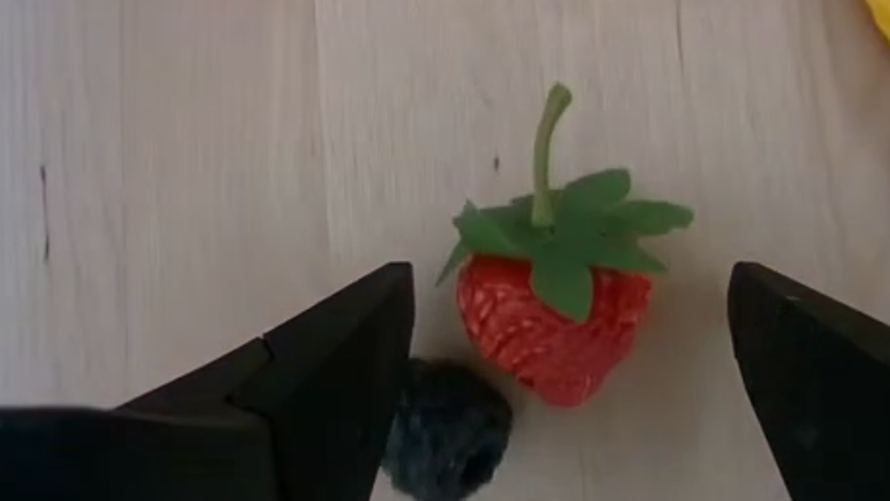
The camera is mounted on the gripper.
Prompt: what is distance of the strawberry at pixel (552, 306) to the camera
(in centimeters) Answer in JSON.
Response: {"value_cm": 9.3}

